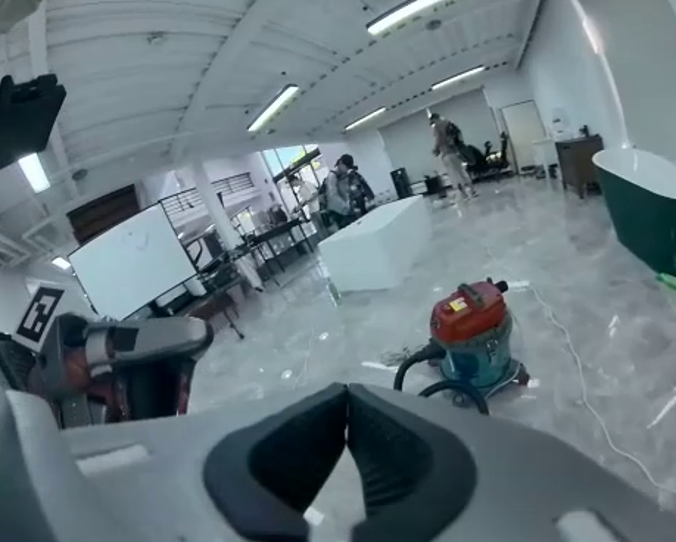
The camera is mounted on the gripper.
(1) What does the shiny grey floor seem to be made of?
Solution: It looks like polished stone or marble-style tile.
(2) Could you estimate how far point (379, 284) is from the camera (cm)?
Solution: 208
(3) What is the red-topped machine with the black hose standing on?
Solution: The shiny grey floor
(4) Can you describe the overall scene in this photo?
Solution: A gripper with dark fingers looks out over a large, bright room with a shiny grey floor and long ceiling lights. Several people stand in the background, with tables, a large white block-like object and a whiteboard-like panel around the room. A vacuum-like machine stands on the floor nearby, and a dark green tub is off to the right.
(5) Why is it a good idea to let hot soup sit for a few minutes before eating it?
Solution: It lets the soup cool down so it doesn't burn your mouth.
